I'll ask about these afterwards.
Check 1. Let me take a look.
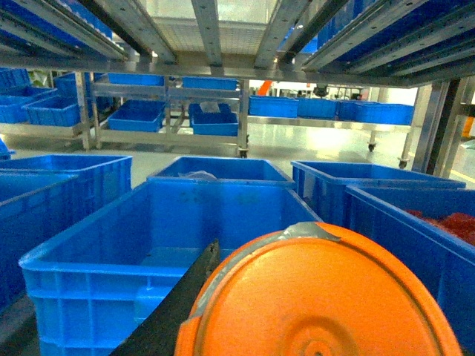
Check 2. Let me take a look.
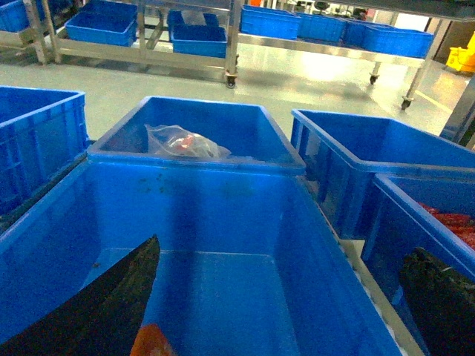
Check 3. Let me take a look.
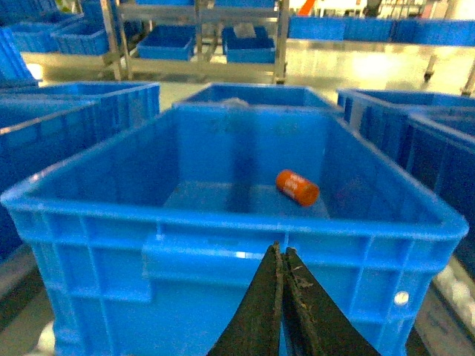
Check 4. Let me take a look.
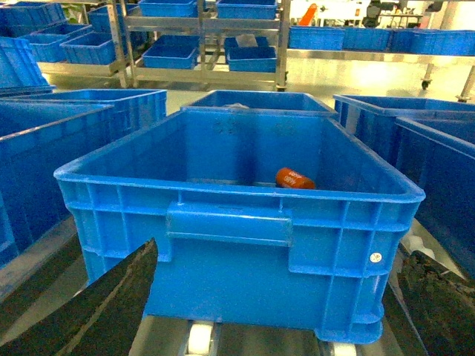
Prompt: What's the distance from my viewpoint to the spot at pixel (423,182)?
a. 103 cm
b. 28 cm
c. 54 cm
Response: c

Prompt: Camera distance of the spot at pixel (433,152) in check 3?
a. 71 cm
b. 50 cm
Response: b

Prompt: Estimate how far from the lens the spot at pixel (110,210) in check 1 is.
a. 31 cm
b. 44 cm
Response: b

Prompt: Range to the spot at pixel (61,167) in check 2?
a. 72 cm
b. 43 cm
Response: a

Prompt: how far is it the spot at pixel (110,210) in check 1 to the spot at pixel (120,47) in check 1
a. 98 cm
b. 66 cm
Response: b

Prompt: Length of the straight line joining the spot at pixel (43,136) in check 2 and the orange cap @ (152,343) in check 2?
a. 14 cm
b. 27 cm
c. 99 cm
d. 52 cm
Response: d

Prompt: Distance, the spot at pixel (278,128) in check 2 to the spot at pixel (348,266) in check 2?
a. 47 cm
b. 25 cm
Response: a

